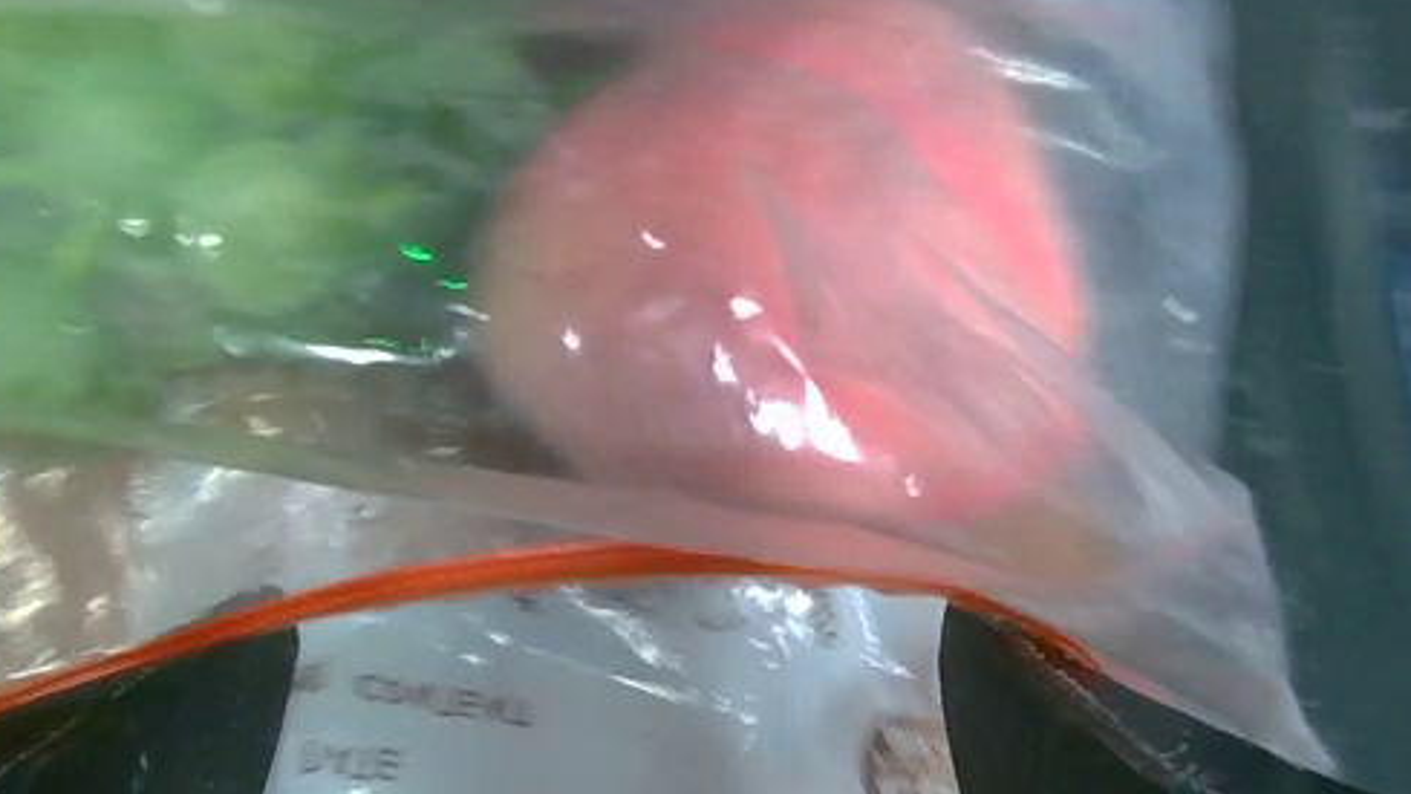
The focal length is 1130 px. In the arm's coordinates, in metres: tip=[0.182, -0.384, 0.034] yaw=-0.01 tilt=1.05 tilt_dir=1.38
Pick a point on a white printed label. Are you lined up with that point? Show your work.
White printed label: at (598, 755)
Going straight down, the gripper lands at: (575, 647)
Gap right in the image: about 0.004 m
Gap up in the image: about -0.015 m
Image right, in the arm's axes = (cos(yaw), sin(yaw)) = (cos(-0.01), sin(-0.01)) = (1.000, -0.010)
Image up, in the arm's axes = (-sin(yaw), cos(yaw)) = (0.010, 1.000)
Move = gap right * image right + gap up * image up = 0.004 * (1.000, -0.010) + (-0.015) * (0.010, 1.000) = (0.004, -0.015) m
New position = tip + move = (0.182, -0.384) + (0.004, -0.015) = (0.186, -0.399) m
Distance to move = sqrt(0.004^2 + (-0.015)^2) = 0.016 m
Lined up (within 0.02 m)? 0.016 < 0.02, so yes
